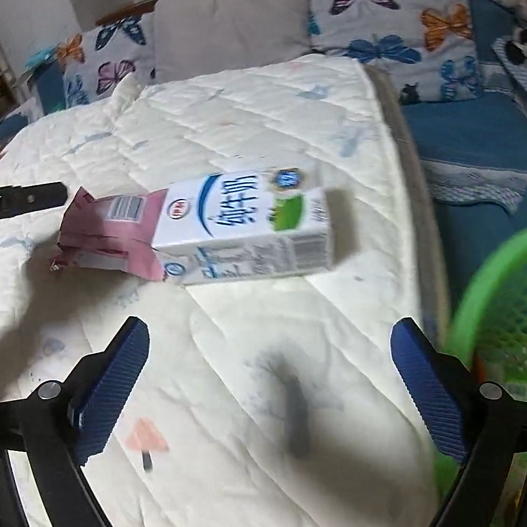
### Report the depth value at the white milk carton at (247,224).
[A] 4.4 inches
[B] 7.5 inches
[B]

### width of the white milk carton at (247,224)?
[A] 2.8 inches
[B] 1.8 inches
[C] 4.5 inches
[A]

